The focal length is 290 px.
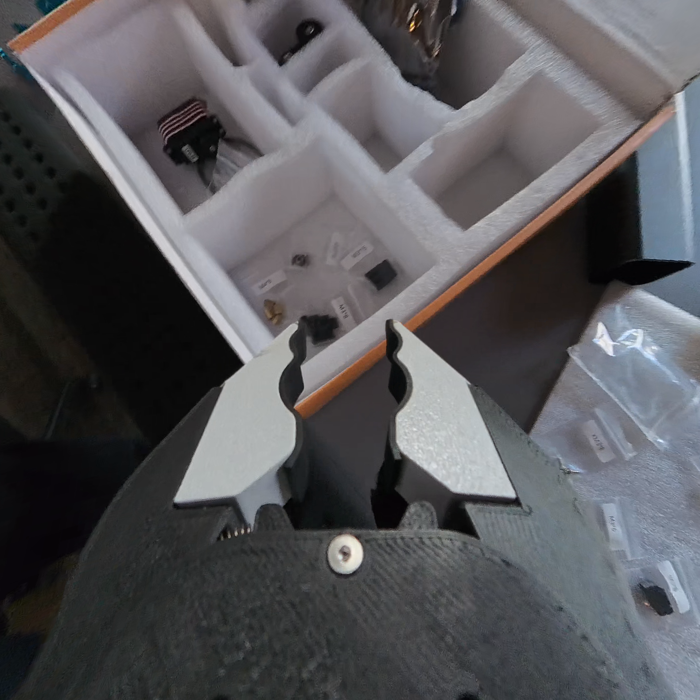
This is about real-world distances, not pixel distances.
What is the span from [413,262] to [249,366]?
0.507 ft

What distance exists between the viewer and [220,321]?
0.582 ft

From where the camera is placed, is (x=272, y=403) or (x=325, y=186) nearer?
(x=272, y=403)

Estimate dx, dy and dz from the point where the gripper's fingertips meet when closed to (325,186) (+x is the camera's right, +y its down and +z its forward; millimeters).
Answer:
(-19, -122, 90)

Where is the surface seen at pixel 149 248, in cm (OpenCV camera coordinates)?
(-17.4, -8.8, 25.4)

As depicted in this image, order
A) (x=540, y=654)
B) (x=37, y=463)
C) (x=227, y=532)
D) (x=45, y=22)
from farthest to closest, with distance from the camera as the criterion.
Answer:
(x=37, y=463) → (x=45, y=22) → (x=227, y=532) → (x=540, y=654)

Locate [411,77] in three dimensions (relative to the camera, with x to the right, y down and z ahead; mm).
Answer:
(47, -205, 221)

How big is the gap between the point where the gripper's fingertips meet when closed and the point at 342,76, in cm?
18.2

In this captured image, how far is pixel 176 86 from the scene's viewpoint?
26.4 cm

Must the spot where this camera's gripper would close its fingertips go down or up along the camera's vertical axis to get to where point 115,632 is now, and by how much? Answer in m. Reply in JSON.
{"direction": "down", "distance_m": 0.054}

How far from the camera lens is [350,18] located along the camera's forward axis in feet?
0.675

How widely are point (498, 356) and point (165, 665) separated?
248 millimetres

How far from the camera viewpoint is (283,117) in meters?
0.218

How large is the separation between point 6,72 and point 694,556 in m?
0.758

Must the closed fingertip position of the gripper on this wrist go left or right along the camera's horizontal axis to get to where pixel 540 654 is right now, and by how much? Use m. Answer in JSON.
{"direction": "right", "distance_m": 0.028}

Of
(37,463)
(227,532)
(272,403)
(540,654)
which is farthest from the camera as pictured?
(37,463)

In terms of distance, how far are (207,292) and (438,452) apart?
0.566ft

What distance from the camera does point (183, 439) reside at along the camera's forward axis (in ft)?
0.249

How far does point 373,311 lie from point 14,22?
0.516m

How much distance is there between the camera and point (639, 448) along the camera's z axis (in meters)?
0.215

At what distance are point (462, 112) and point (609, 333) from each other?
0.636ft

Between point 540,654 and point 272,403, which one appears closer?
point 540,654

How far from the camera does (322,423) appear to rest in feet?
0.785

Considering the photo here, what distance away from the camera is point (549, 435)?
0.222 metres

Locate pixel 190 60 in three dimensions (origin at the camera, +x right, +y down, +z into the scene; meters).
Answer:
(-0.138, -0.251, 0.255)

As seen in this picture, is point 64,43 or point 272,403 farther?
point 64,43

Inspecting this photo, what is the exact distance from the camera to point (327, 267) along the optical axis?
9.79 inches
